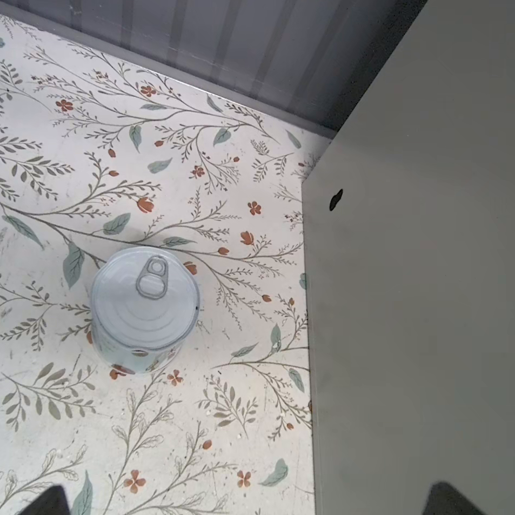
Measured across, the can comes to 7.2 centimetres.
